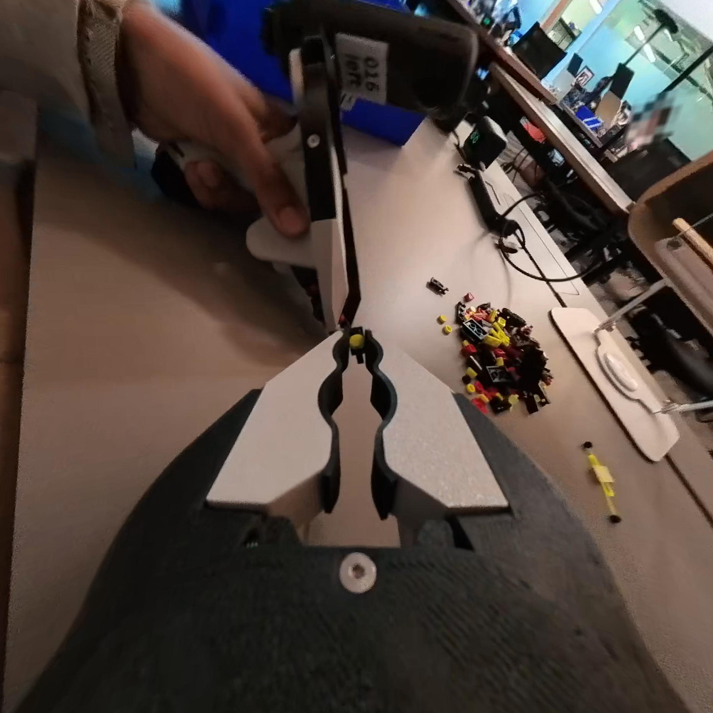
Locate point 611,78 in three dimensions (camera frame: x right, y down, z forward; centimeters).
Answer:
(301.8, -329.2, 366.5)

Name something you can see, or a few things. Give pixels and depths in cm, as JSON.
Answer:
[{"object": "yellow stud", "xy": [356, 341], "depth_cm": 14.2}]

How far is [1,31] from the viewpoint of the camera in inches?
5.64

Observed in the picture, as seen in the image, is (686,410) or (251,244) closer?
(251,244)

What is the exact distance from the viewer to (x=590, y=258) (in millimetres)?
3054

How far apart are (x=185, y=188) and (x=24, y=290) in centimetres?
10.8

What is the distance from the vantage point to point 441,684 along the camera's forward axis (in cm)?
3.9

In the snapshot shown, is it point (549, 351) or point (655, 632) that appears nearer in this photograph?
point (655, 632)

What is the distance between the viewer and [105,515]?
0.120 m

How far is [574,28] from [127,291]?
7740 millimetres

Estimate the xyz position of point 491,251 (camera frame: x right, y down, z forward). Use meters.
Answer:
(0.196, -0.152, 0.448)

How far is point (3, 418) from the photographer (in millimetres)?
123

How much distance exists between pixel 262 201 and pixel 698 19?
23.611 ft

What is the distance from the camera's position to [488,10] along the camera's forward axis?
220.5cm

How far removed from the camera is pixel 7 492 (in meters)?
0.114

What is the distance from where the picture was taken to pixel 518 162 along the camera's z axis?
4.102m

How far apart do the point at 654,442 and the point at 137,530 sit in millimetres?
543

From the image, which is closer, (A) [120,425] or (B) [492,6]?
(A) [120,425]
